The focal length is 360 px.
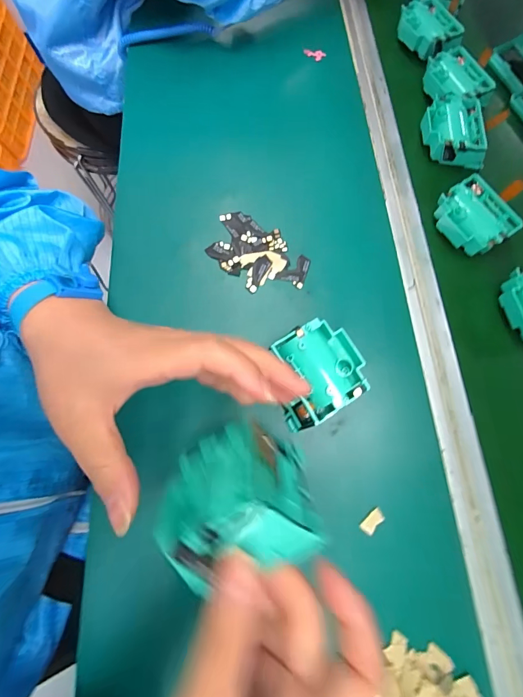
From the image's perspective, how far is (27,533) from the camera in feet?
0.915

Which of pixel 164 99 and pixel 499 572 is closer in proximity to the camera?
pixel 499 572

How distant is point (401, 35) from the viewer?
39.3 centimetres

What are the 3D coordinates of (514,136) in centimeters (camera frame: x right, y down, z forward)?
(34.1, -28.9, 40.2)

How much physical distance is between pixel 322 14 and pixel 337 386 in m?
0.525

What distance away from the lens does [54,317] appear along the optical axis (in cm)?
24.2

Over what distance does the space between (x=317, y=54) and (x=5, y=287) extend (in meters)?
0.457

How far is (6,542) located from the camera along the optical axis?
26.3cm

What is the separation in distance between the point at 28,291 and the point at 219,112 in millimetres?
428

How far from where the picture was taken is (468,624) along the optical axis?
1.076ft

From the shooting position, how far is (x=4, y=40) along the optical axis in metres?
0.991

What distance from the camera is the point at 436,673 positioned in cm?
32.2

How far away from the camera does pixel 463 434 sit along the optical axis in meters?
0.338

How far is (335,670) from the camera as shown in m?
0.189

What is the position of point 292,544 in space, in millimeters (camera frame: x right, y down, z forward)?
(17, 87, 202)

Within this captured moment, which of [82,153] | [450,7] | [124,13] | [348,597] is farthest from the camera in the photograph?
[82,153]

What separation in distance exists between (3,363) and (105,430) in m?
0.099

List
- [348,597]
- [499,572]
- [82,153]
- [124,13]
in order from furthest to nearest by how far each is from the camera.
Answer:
[82,153] → [124,13] → [499,572] → [348,597]

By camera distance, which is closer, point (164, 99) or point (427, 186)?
point (427, 186)

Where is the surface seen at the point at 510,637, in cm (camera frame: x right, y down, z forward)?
(19.8, 21.1, 33.1)

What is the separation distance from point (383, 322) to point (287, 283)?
0.126m

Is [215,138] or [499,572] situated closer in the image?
[499,572]
